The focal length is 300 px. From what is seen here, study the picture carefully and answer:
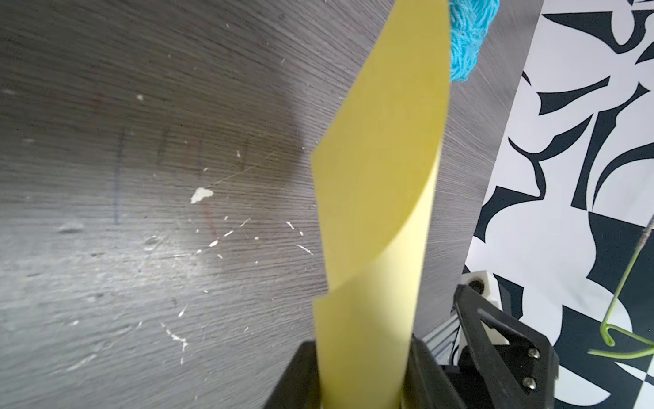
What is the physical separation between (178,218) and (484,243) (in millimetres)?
612

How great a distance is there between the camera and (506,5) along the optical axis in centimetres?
37.4

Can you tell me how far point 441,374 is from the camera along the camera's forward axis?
77 millimetres

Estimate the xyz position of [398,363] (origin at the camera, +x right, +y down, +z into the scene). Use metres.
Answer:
(0.018, 0.037, 0.073)

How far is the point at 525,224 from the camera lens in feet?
1.817

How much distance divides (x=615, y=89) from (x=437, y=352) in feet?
1.817

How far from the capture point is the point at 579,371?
1.612 ft

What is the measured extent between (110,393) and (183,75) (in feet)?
0.487

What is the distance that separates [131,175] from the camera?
5.44 inches

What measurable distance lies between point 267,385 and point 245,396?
20 mm

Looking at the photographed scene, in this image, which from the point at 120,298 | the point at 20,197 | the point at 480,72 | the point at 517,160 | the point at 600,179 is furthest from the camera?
the point at 517,160

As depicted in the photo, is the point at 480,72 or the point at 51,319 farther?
the point at 480,72

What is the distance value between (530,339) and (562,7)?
0.634 m

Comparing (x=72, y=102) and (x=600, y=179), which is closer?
(x=72, y=102)

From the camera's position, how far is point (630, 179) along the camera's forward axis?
44.9cm

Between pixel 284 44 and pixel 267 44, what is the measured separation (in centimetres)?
1.2

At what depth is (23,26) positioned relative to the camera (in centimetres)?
10.5

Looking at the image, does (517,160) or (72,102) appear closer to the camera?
(72,102)

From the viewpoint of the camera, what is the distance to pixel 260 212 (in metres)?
0.192

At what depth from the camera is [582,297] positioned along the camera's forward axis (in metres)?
0.491

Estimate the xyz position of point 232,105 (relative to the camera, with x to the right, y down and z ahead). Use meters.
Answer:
(-0.048, -0.049, 0.159)

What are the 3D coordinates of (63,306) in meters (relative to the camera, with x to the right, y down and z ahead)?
(-0.108, 0.039, 0.137)

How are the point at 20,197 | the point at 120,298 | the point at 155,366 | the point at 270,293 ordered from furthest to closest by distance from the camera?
the point at 270,293 > the point at 155,366 > the point at 120,298 > the point at 20,197
